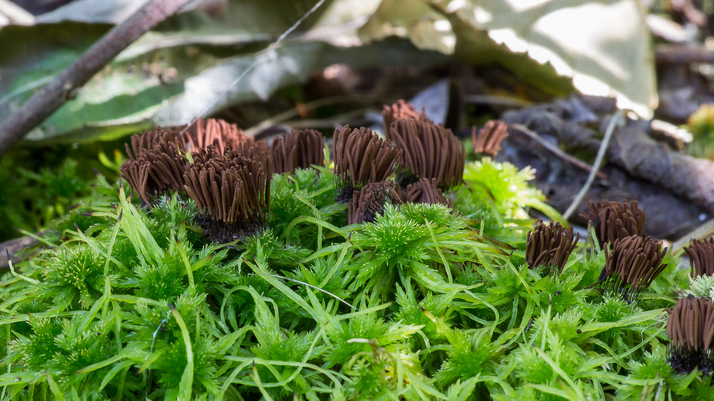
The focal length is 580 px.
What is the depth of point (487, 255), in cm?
10.0
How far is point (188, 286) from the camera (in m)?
0.090
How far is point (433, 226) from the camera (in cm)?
9.7
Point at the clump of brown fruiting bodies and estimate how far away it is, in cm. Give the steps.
Location: (207, 176)
Endpoints: (127, 145), (269, 201)
Size in the image = sqrt((269 - 127)^2 + (201 - 145)^2) = 153 px
Real size ≈ 2.6 cm
Depth = focal length * real size / size in the image = 580 * 2.6 / 153 = 9.9 cm
